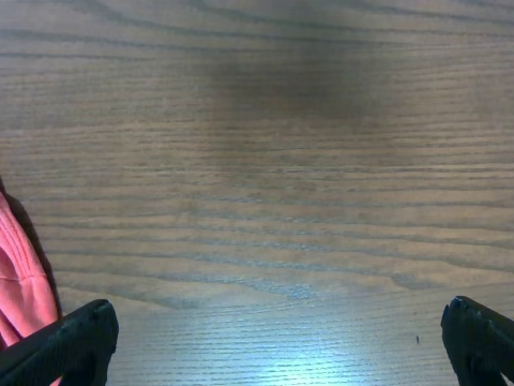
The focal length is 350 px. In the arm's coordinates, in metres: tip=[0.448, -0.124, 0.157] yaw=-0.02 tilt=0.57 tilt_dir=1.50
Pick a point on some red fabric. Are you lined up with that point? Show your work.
Red fabric: at (8, 268)
Spot straight below the gripper: (271, 264)
Offset right in the image ≈ -0.185 m
Offset up in the image ≈ -0.004 m
Image right, in the arm's axes = (cos(yaw), sin(yaw)) = (cos(-0.02), sin(-0.02)) = (1.000, -0.020)
Image up, in the arm's axes = (-sin(yaw), cos(yaw)) = (0.020, 1.000)
Move = offset right · image right + offset up · image up = -0.185 · (1.000, -0.020) + (-0.004) · (0.020, 1.000) = (-0.185, 0.000) m
Target = tip + move = (0.448, -0.124) + (-0.185, 0.000) = (0.263, -0.124) m
Length of the move = √((-0.185)² + 0.000²) = 0.185 m
Lined up (within 0.02 m)? 0.185 ≥ 0.02, so no
